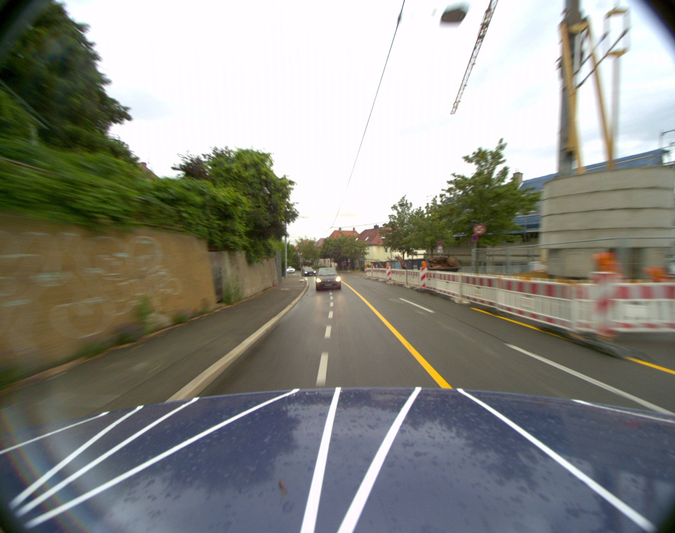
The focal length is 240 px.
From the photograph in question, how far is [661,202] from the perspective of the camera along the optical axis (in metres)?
7.02

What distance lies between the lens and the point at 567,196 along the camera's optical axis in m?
7.83

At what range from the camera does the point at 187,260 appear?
22.5 ft

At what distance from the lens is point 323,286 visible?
591 inches

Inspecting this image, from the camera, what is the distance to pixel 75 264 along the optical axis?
12.9ft

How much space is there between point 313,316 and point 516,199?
12.5 meters

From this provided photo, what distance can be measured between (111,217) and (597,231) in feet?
41.6

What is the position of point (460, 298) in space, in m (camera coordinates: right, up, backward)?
(4.46, -1.08, -8.67)

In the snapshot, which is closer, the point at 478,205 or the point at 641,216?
the point at 641,216

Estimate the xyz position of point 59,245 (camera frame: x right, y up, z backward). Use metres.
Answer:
(-4.39, 0.37, -3.73)

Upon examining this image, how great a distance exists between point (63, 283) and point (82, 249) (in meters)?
0.66

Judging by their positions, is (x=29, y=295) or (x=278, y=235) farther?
(x=278, y=235)

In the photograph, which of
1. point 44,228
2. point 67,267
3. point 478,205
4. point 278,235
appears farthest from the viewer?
point 478,205

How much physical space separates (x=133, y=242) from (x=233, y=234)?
4.89 m

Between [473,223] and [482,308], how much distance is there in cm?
823

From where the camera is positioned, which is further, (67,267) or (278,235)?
(278,235)

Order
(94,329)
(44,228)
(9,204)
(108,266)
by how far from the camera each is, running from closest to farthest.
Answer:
(9,204) < (44,228) < (94,329) < (108,266)

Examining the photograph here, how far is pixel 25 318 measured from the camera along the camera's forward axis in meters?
3.23

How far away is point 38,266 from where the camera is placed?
11.3 feet

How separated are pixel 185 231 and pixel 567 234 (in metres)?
12.2

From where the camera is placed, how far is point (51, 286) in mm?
3558

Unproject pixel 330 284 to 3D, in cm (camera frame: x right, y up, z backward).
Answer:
(-51, -95, -1515)

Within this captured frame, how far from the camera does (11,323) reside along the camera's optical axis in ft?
10.1
